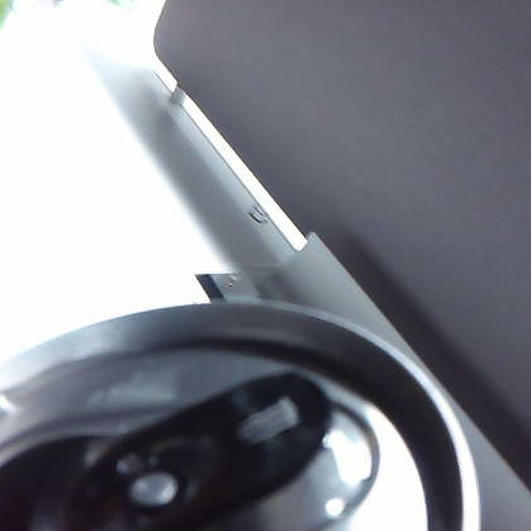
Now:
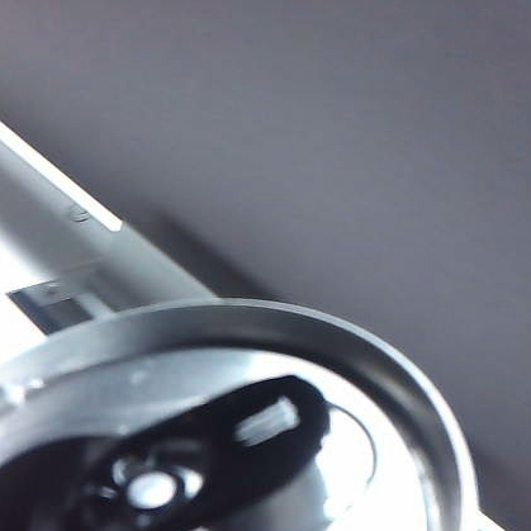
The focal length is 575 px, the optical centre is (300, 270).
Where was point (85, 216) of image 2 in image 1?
[264, 217]
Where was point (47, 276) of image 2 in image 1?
[230, 268]
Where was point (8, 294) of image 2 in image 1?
[197, 276]
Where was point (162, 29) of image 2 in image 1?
[413, 58]
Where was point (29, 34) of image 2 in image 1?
[264, 37]
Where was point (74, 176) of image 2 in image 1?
[265, 178]
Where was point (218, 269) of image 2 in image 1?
[399, 306]
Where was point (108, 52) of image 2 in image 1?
[344, 69]
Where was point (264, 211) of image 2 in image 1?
[474, 260]
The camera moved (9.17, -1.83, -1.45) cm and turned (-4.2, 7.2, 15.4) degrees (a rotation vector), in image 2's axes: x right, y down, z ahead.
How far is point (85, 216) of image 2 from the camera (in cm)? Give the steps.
Same point in image 1: (264, 217)
Lens distortion: small
Without the rotation = (264, 217) rotated by (4.2, -7.2, -15.4) degrees = (172, 195)
Disparity in x = 172 - 85 = 87 px
Pixels from centre = 172 - 300 = -128 px
Depth = (focal length * move right - pixels from centre * move ahead) / disparity = (575 * 9.17 - (-128) * (-1.45)) / 87 = (5272.75 - 185.6) / 87 = 5087.15 / 87 = 58.5 cm
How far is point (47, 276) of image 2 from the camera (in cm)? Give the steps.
Same point in image 1: (230, 268)
Lens distortion: small
Without the rotation = (230, 268) rotated by (4.2, -7.2, -15.4) degrees = (152, 255)
Disparity in x = 152 - 47 = 105 px
Pixels from centre = 152 - 300 = -148 px
Depth = (focal length * move right - pixels from centre * move ahead) / disparity = (575 * 9.17 - (-148) * (-1.45)) / 105 = (5272.75 - 214.6) / 105 = 5058.15 / 105 = 48.2 cm
